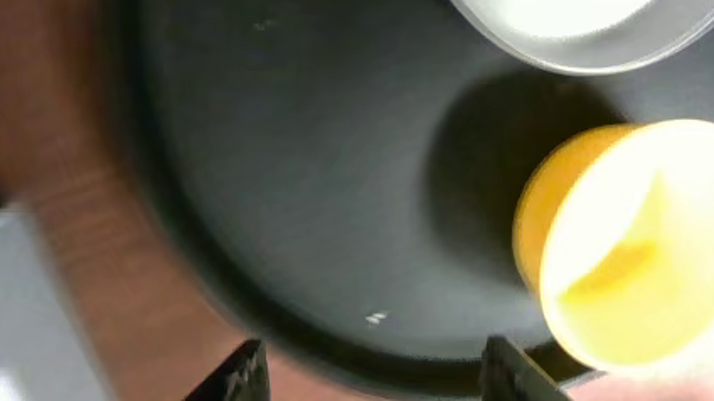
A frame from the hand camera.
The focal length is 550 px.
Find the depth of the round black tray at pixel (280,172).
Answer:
About 0.24 metres
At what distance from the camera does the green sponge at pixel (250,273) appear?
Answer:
There isn't a green sponge in this view.
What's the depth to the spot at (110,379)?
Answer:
About 0.25 metres
